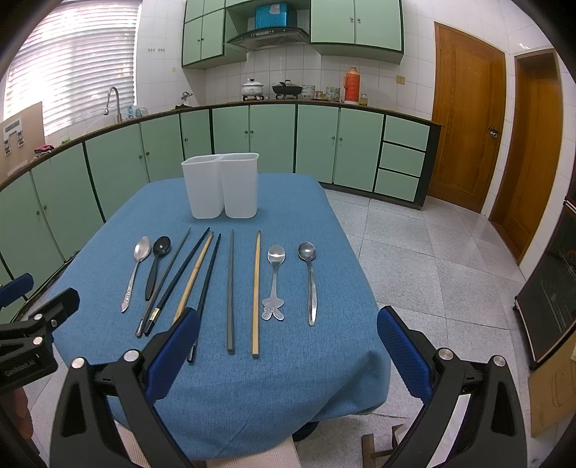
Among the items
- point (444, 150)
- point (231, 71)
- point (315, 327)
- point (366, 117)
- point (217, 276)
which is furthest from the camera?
point (231, 71)

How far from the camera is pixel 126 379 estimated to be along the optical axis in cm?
4.8

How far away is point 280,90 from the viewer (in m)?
1.754

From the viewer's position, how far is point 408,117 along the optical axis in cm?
132.9

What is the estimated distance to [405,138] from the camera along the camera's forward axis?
1.431 metres

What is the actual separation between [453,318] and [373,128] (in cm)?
146.4

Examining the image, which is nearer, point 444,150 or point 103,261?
point 103,261

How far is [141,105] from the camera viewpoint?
1.556 m

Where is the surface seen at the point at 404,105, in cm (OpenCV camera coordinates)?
(117.8, -141.0, 166.9)

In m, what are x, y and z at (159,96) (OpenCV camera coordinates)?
(-1.408, -1.633, 1.714)

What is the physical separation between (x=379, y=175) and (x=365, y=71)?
1171 mm

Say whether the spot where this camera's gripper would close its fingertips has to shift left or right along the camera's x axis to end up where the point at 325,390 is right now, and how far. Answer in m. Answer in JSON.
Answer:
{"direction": "right", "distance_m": 0.037}

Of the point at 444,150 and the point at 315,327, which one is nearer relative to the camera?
the point at 315,327

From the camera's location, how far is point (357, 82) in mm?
1385

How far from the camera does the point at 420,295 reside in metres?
0.951

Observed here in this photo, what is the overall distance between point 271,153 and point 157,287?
6.308ft

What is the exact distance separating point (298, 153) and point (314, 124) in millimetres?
317

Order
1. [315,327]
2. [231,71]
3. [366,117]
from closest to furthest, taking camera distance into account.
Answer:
[315,327] → [366,117] → [231,71]

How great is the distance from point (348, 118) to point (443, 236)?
1.192 m

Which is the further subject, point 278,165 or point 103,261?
point 278,165

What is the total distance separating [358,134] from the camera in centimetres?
157.3

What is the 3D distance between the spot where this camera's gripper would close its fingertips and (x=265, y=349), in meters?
0.124

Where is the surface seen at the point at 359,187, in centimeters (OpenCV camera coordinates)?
(62.7, -50.6, 183.4)

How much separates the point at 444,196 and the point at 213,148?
2.632m

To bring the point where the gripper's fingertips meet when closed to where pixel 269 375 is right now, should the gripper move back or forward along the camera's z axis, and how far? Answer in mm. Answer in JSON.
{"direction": "forward", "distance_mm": 68}

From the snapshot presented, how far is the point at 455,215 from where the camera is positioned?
1.711 metres

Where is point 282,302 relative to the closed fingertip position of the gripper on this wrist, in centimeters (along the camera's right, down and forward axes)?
(-0.8, 3.6, 14.7)
